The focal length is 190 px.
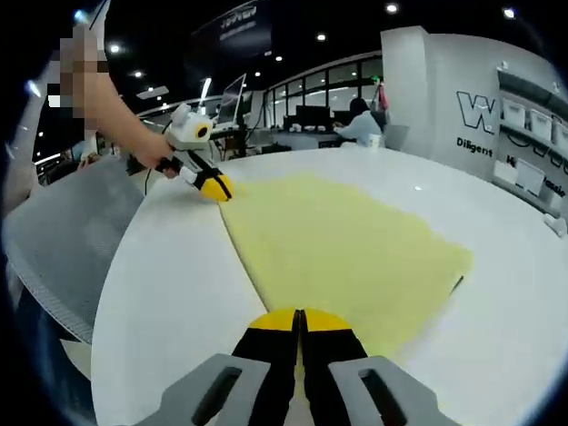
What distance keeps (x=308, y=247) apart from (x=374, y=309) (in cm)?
9.3

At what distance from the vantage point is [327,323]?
0.274 feet

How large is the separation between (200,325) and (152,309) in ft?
0.176

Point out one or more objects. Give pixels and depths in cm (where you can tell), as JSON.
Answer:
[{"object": "seated person", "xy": [359, 123], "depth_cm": 186.7}, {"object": "grey mesh chair", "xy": [58, 231]}]

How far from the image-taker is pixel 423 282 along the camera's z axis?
0.417 ft

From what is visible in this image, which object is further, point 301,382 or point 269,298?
point 269,298

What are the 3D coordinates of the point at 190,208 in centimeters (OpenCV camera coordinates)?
(-16.4, -0.9, 30.9)

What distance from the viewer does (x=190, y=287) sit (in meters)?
0.148

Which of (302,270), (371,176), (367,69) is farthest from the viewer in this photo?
(367,69)

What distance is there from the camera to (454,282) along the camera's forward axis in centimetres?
11.7

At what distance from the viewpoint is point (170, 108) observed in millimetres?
5044

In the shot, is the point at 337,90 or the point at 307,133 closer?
the point at 307,133

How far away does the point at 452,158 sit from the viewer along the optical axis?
5.436 ft

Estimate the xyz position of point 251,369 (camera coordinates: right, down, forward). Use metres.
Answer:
(-0.013, 0.054, 0.050)

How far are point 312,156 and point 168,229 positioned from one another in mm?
546

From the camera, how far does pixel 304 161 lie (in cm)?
59.6

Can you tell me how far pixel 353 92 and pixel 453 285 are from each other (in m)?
4.308

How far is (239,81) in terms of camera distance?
0.702 m
